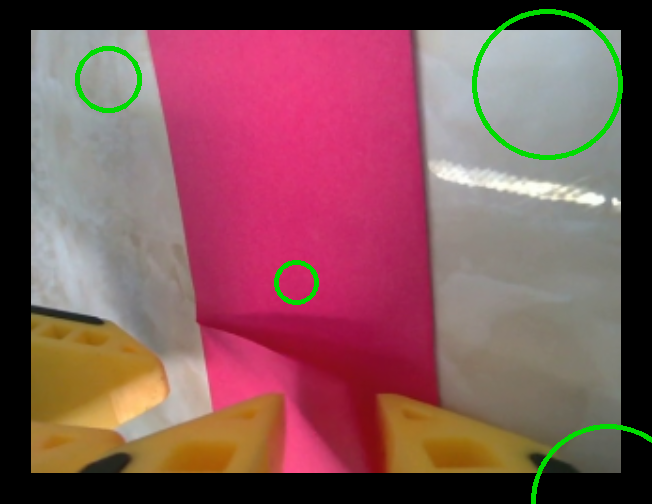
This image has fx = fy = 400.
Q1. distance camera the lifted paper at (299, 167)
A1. 9.9 centimeters

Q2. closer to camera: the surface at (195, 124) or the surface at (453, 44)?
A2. The surface at (453, 44)

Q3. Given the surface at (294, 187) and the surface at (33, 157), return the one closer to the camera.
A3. The surface at (294, 187)

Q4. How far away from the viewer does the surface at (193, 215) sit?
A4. 13.4 centimeters

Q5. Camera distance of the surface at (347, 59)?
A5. 8.5 centimeters

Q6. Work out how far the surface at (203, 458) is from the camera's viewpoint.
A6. 7.1 centimeters

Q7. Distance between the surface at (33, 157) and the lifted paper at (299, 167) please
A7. 22.9 centimeters

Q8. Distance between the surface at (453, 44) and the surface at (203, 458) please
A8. 8.7 centimeters

